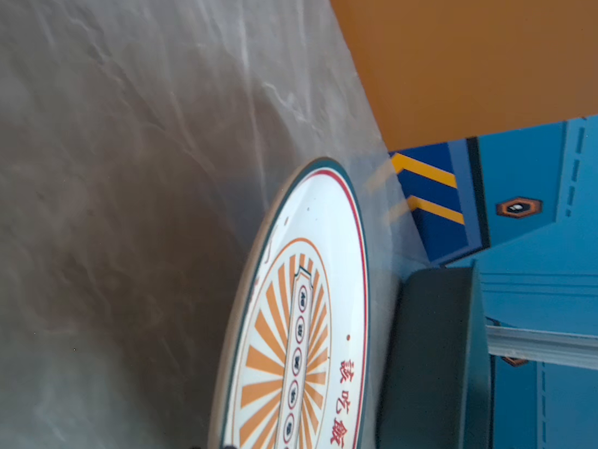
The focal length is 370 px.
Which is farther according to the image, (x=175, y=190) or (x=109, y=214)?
(x=175, y=190)

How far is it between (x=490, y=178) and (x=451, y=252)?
0.181m

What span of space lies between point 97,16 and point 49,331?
0.329 feet

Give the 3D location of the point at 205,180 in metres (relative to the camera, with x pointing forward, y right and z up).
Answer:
(0.168, -0.044, 0.019)

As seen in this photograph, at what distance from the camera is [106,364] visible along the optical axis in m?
0.114

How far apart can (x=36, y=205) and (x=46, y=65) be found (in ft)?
0.133

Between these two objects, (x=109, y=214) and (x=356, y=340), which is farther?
(x=356, y=340)

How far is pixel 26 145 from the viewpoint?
0.095m

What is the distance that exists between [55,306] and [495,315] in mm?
867

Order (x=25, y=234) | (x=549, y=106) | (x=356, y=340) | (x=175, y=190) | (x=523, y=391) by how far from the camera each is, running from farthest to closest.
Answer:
(x=523, y=391), (x=549, y=106), (x=356, y=340), (x=175, y=190), (x=25, y=234)

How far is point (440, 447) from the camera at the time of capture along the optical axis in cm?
34.4

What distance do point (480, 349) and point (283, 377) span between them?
0.563 meters

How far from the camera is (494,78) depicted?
1.216 feet

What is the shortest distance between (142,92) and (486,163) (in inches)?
16.18

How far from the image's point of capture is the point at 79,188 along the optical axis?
0.110 metres

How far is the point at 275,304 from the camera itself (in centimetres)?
14.2

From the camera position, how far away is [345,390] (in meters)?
0.221

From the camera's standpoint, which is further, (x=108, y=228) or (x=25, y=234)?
(x=108, y=228)

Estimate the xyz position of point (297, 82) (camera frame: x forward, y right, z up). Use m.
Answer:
(0.252, -0.004, 0.085)

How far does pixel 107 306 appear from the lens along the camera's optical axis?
11.6 centimetres

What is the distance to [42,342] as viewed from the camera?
0.095 meters

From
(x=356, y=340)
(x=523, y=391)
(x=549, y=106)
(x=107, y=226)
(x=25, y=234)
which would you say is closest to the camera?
(x=25, y=234)

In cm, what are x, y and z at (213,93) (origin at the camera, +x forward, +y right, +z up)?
(17.5, -4.2, 5.8)
